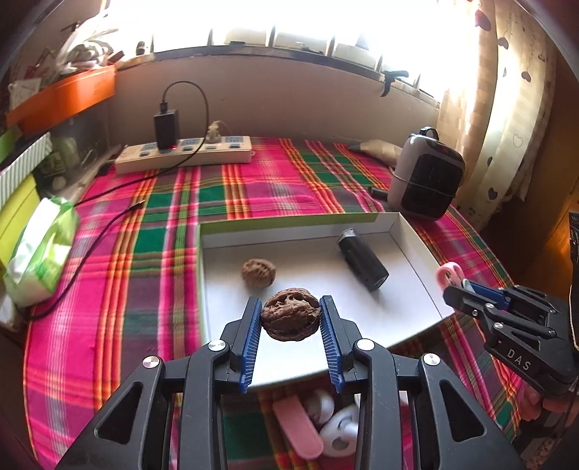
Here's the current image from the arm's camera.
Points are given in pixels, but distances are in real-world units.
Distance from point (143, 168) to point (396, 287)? around 42.4 cm
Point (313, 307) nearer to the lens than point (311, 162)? yes
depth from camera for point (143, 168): around 31.1 cm
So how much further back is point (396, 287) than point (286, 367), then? around 7.0 cm
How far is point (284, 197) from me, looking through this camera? around 30.4 cm
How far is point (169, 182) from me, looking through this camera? around 29.7 cm
